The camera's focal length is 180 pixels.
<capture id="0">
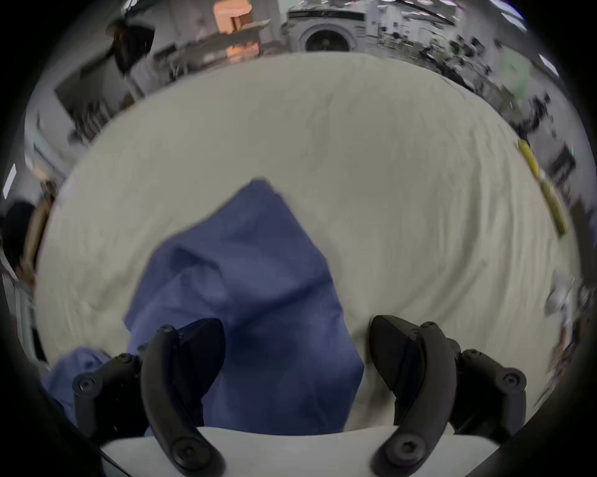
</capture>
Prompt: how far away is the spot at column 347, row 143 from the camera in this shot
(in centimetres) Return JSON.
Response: {"value_cm": 13.6}

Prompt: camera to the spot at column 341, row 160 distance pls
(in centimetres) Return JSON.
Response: {"value_cm": 12.9}

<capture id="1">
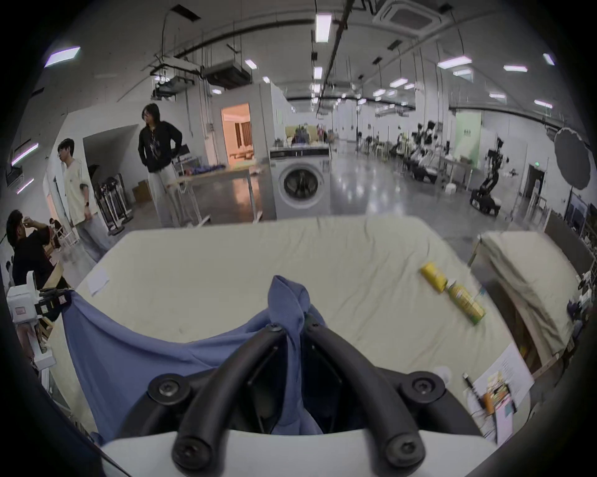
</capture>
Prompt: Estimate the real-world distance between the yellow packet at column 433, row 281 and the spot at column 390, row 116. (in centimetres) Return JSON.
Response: {"value_cm": 809.2}

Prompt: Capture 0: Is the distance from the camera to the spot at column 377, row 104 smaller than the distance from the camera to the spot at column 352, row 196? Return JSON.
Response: {"value": false}

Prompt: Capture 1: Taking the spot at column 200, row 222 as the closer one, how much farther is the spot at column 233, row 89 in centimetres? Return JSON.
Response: {"value_cm": 250.5}

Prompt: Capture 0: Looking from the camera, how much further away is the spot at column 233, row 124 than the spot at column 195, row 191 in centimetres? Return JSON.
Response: {"value_cm": 3.5}

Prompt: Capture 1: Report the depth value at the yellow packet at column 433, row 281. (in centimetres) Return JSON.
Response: {"value_cm": 46.2}

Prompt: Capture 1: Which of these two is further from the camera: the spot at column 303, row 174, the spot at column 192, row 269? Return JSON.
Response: {"value": "spot at column 303, row 174"}

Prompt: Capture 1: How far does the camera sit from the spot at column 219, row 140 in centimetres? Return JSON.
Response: {"value_cm": 560.0}

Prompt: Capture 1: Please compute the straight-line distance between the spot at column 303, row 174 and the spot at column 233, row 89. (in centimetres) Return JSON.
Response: {"value_cm": 600.2}

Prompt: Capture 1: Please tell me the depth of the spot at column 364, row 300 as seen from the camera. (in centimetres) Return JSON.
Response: {"value_cm": 45.8}

